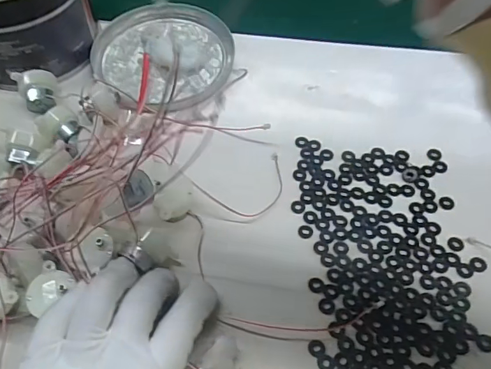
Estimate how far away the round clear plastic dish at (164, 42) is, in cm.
41.7
